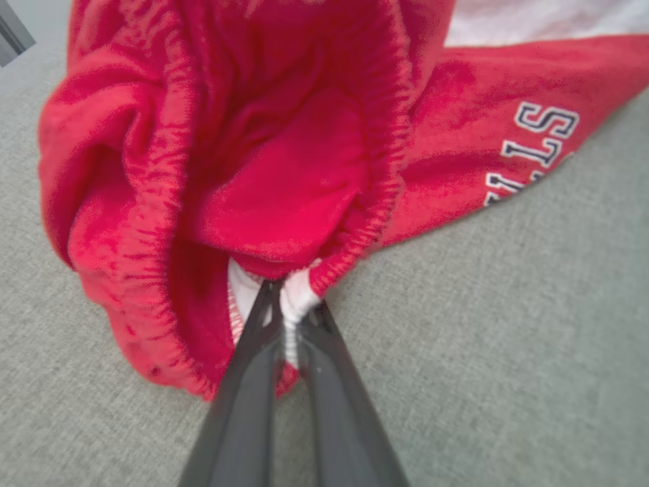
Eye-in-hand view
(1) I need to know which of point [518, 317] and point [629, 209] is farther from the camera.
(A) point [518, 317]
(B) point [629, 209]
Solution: B
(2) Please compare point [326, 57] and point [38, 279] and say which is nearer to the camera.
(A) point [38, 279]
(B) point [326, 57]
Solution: B
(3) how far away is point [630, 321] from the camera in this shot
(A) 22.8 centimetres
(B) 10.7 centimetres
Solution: B
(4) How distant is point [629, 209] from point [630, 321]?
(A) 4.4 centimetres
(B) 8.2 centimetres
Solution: A
